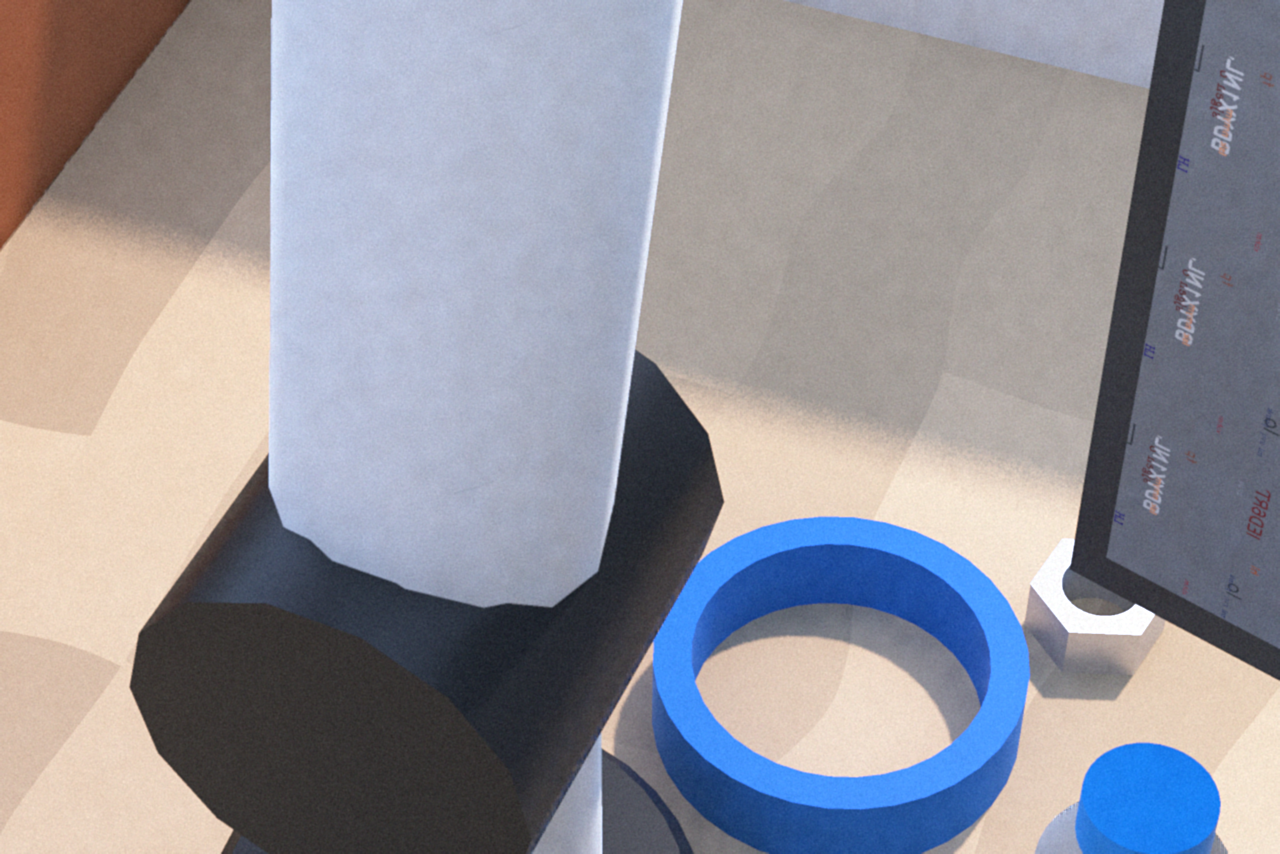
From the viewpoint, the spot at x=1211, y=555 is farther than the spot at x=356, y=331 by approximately sixteen centimetres.
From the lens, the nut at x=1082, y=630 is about eighty centimetres away.
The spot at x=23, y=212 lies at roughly ninety-three centimetres from the camera.
